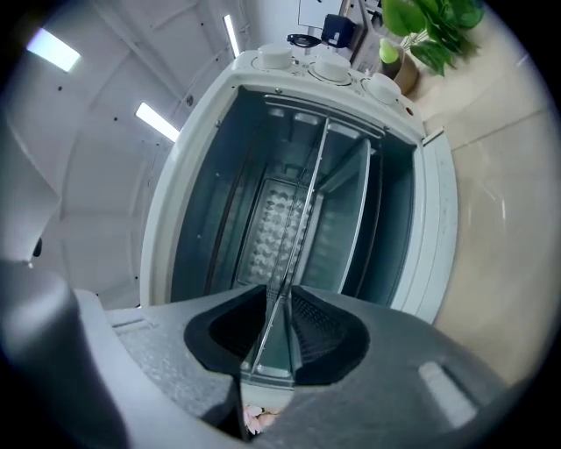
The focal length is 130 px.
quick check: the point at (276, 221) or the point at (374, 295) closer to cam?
It looks like the point at (374, 295) is nearer.
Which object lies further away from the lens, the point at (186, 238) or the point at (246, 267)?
The point at (246, 267) is the farther one.
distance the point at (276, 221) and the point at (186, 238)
Straight line: 24.2 centimetres.
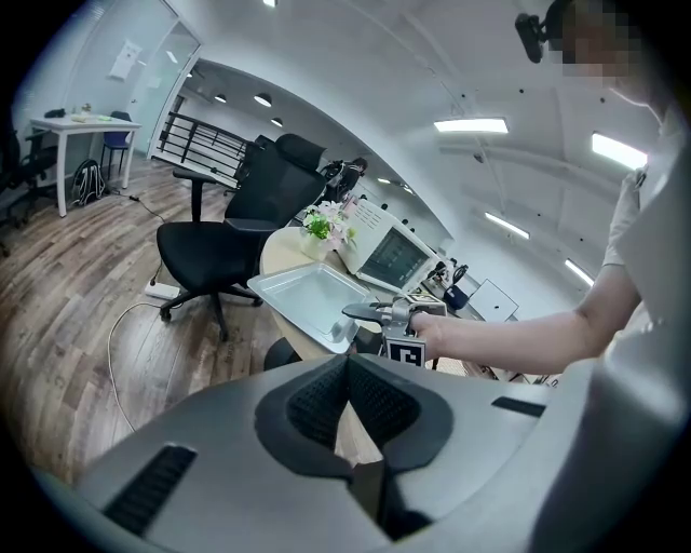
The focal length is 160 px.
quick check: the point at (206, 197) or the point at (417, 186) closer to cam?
It looks like the point at (206, 197) is nearer.
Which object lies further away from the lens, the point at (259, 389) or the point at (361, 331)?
The point at (361, 331) is the farther one.
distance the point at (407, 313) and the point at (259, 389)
Straight line: 23.2 centimetres.
